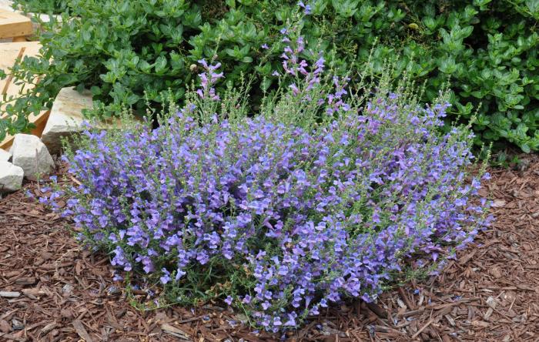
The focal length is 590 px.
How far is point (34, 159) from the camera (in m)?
3.791
